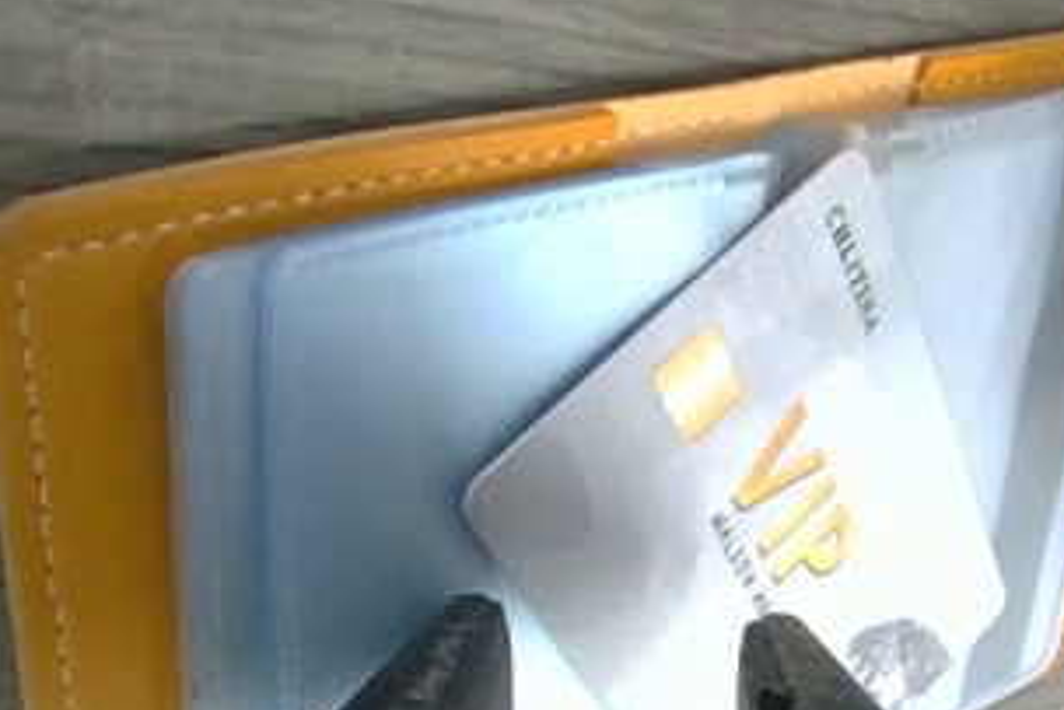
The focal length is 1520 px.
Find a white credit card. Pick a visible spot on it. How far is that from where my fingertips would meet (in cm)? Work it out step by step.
Where the fingertips would meet: pixel (614, 639), depth ≈ 14.9 cm
White credit card: pixel (736, 484), depth ≈ 16.2 cm
Ahead = object depth − fingertip depth = 16.2 − 14.9 = 1.3 cm
Right of the fingertips ≈ 1.3 cm
Down from the fingertips ≈ -1.5 cm
Straight-line distance = √(ahead² + right² + down²) = √(1.3² + 1.3² + (-1.5)²) = 2.4 cm
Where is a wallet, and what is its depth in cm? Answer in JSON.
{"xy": [285, 323], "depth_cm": 12.2}
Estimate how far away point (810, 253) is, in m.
0.153
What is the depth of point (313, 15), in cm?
12.0
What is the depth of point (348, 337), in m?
0.126
